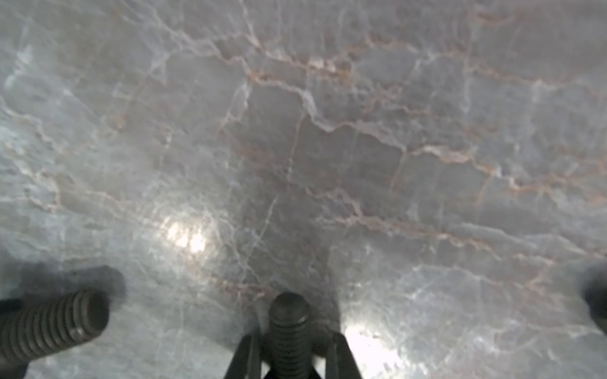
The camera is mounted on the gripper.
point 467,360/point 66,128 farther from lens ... point 467,360
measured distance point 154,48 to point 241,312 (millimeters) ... 73
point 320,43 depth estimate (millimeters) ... 75
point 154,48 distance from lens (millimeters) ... 74
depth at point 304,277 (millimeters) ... 93
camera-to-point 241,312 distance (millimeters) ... 96
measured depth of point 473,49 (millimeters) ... 77
